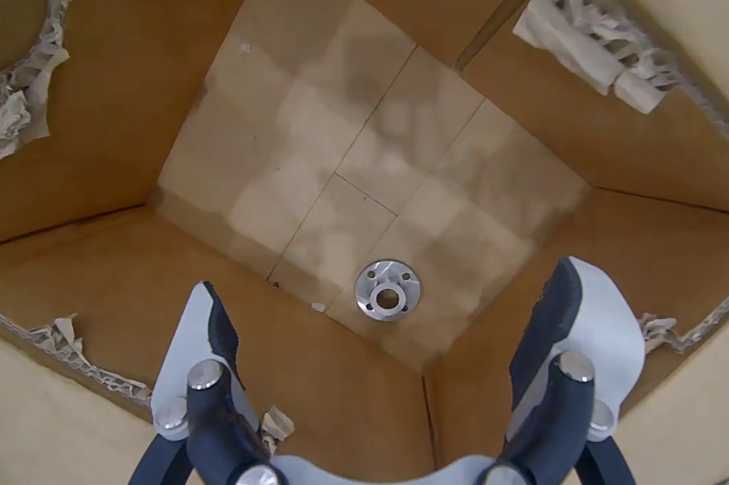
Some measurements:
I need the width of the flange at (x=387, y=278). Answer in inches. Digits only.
2.2
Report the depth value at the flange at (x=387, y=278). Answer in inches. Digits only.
11.6
